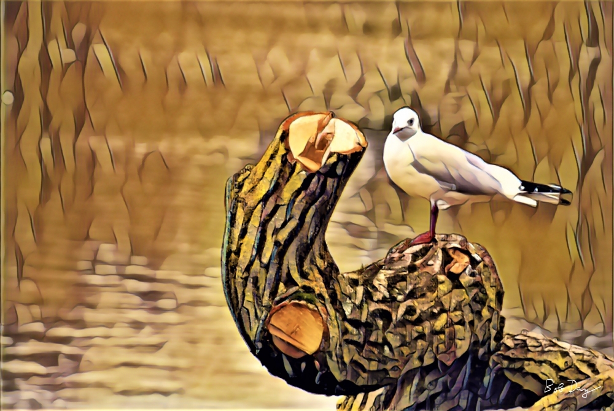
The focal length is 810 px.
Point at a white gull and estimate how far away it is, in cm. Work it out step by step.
Location: (452, 173)
Opposite edges: (384, 149), (568, 204)
Apparent size = √((568 - 384)² + (204 - 149)²) = 192 px
Real size ≈ 32.0 cm
Distance = focal length × real size / apparent size = 810 × 32.0 / 192 = 135.0 cm
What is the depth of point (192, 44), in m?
1.390
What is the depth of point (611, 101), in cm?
140.6
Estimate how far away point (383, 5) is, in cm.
139.6
